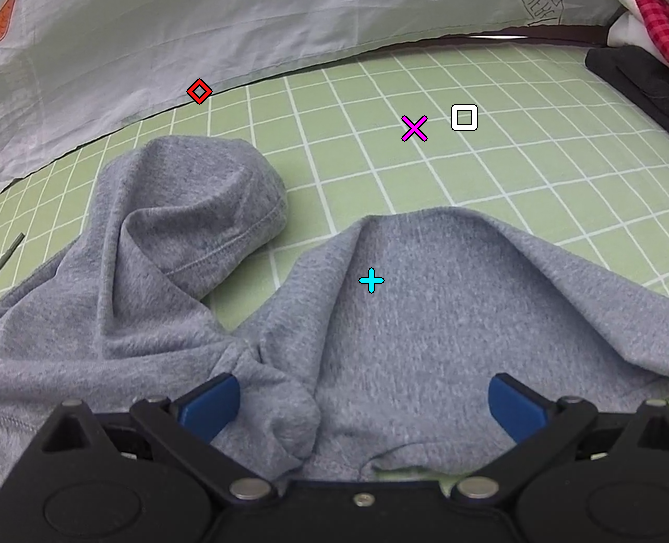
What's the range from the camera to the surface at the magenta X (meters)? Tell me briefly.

Roughly 0.282 m from the viewpoint.

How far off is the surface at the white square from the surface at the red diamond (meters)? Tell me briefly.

Estimated: 0.253 m.

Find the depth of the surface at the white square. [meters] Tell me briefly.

Approximately 0.287 m.

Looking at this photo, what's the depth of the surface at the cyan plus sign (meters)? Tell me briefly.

The surface at the cyan plus sign sits about 0.204 m away.

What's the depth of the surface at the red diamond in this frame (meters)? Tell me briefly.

Roughly 0.344 m from the viewpoint.

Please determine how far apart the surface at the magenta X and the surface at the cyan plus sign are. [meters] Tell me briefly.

It comes to 0.145 m.

